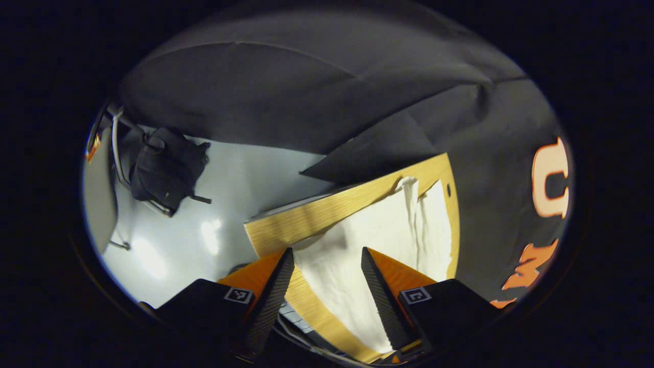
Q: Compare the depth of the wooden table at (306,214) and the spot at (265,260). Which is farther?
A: The wooden table at (306,214), it's more distant.
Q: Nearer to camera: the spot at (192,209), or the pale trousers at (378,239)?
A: The nearer one is the pale trousers at (378,239).
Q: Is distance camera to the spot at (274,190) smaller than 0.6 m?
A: no
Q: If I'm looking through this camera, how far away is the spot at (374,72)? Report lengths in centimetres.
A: Depth: 35.0 cm.
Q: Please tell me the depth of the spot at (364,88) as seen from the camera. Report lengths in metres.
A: Roughly 0.431 m from the viewpoint.
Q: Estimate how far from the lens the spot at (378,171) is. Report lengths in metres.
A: Around 0.892 m.
